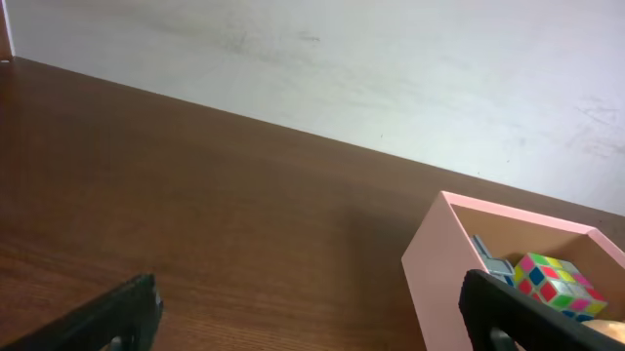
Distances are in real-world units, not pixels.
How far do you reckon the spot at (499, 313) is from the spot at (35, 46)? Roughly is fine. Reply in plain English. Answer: 78 centimetres or so.
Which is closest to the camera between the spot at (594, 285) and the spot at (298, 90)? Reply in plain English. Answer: The spot at (594, 285) sits closer.
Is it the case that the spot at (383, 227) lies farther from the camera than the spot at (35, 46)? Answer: no
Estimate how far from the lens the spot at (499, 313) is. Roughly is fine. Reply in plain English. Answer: The depth is 8 centimetres.
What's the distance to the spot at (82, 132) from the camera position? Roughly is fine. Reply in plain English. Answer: The spot at (82, 132) sits about 43 centimetres away.
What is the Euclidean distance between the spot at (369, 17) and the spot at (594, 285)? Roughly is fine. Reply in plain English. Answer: Straight line: 47 centimetres.
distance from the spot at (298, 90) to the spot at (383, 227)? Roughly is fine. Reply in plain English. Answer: Around 30 centimetres.
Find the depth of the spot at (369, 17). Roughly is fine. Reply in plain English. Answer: About 52 centimetres.
